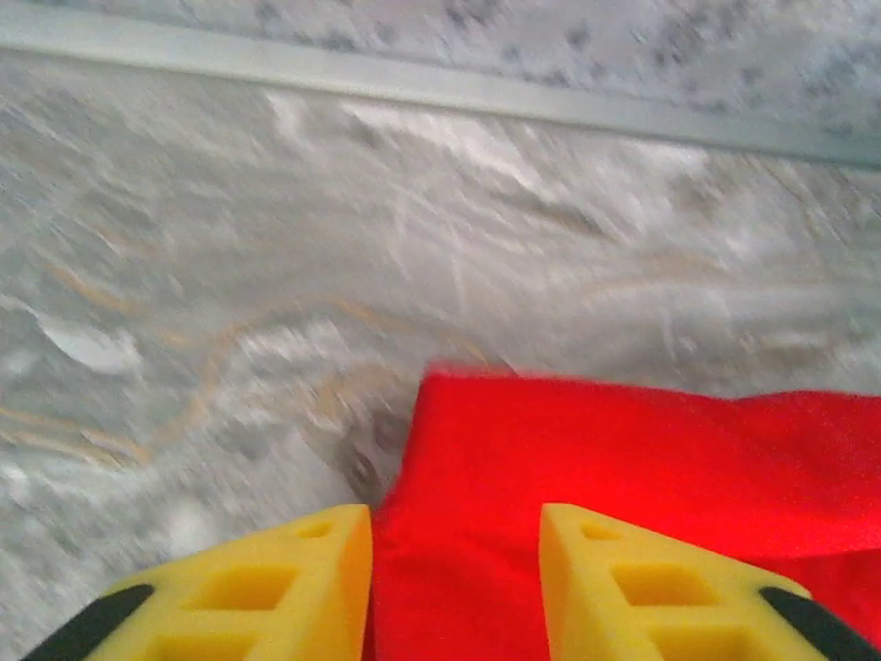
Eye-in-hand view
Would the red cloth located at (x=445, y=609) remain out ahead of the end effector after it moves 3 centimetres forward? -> yes
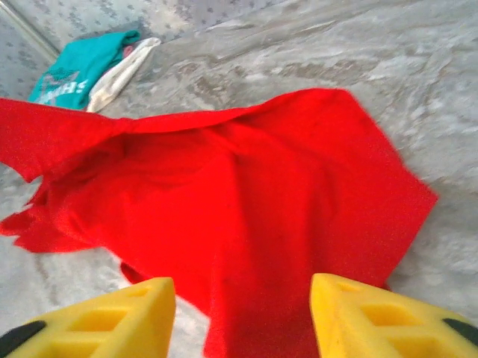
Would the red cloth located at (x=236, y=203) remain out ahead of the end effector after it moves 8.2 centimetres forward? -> yes
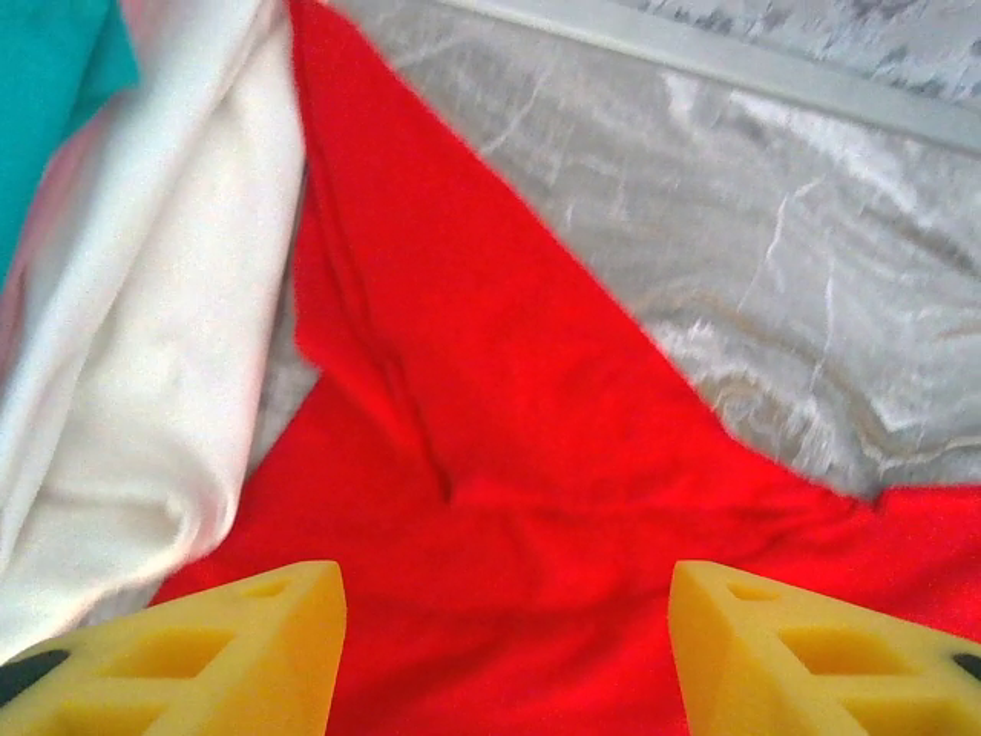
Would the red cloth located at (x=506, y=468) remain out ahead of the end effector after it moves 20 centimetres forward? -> no
